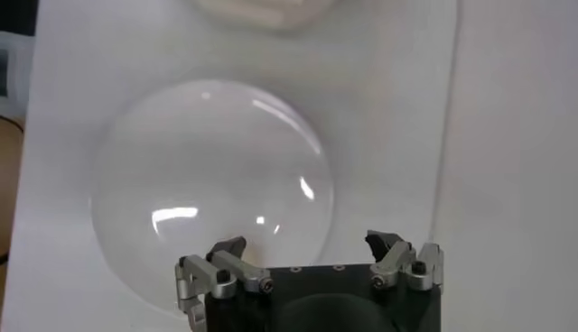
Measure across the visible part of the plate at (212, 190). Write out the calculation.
True size: about 31.0 cm
Edge pixels: (93, 219), (324, 150)
Size in the image = sqrt((324 - 93)^2 + (219 - 150)^2) = 241 px
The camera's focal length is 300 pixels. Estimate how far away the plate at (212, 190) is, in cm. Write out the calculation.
Distance = focal length * true size / size in the image = 300 * 31.0 / 241 = 38.6 cm
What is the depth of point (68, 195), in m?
0.355
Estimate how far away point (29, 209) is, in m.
0.346
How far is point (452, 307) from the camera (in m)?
0.493
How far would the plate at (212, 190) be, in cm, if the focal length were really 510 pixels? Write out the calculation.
Distance = focal length * true size / size in the image = 510 * 31.0 / 241 = 65.6 cm
